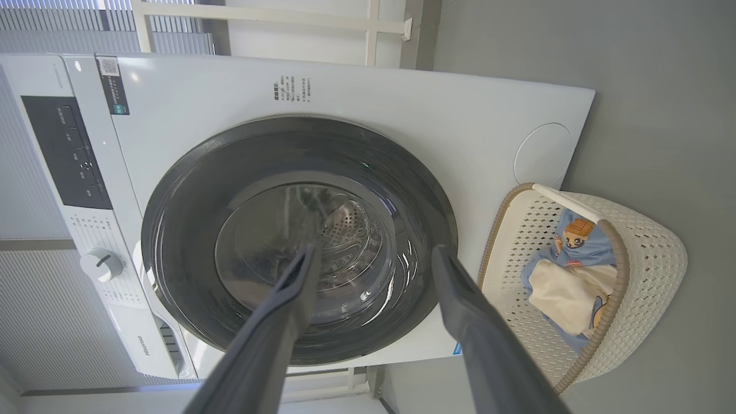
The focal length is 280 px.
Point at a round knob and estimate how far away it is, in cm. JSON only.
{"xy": [100, 263], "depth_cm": 40.3}
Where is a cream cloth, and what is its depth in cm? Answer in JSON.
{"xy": [568, 288], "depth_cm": 38.2}
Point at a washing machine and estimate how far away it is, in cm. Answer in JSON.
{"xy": [221, 158], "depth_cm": 33.0}
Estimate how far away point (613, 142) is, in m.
0.41
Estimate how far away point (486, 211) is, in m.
0.48
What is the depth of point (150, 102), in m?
0.33
